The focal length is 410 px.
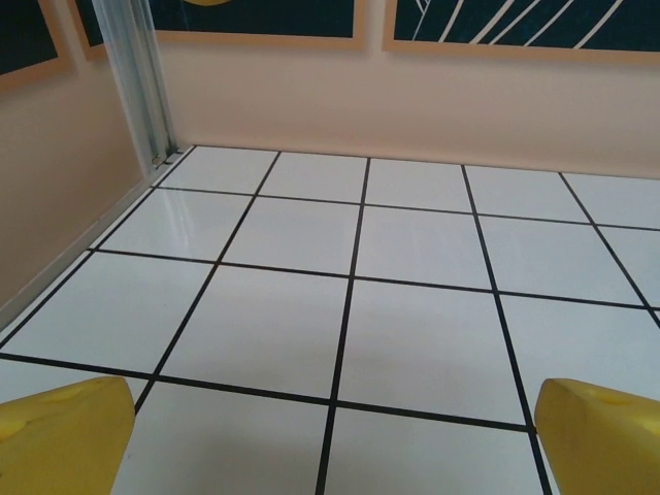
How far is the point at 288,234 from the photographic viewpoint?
0.33 m

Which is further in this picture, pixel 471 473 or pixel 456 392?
pixel 456 392

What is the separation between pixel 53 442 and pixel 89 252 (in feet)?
0.92

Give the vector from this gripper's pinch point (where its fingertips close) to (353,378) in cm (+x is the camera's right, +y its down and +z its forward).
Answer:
(1.2, 3.7, 13.0)

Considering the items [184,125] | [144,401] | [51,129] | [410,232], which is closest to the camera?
[144,401]

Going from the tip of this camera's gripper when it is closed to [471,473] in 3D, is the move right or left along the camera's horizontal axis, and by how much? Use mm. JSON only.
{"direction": "right", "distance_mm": 64}

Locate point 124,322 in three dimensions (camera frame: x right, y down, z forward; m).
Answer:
(-0.128, 0.046, 0.255)

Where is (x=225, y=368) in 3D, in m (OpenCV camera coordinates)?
(-0.058, 0.067, 0.229)

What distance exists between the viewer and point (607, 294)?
279 mm

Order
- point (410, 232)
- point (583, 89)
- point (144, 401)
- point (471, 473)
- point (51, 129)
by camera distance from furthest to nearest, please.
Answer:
point (583, 89) → point (51, 129) → point (410, 232) → point (144, 401) → point (471, 473)

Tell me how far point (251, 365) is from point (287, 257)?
9.9 cm

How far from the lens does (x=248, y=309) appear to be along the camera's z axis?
0.868ft

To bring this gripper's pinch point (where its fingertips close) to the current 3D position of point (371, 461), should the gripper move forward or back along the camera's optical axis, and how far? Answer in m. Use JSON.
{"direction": "forward", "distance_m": 0.094}

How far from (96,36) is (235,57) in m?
0.14

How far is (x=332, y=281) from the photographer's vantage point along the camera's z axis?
0.29 metres

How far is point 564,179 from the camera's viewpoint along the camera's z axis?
41.2 cm

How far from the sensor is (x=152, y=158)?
0.49 meters

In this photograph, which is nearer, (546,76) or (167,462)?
(167,462)

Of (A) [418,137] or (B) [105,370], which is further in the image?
(A) [418,137]

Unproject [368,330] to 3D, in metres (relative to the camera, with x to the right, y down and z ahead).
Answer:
(0.025, 0.050, 0.252)

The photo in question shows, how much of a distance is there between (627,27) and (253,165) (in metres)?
0.38

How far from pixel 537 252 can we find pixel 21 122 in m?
0.43

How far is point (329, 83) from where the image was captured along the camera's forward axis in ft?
1.48

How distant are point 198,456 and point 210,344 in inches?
2.63

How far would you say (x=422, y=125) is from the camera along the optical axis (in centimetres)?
46.1

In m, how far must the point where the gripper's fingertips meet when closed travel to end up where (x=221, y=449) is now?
0.13

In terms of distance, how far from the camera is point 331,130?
48.3 cm
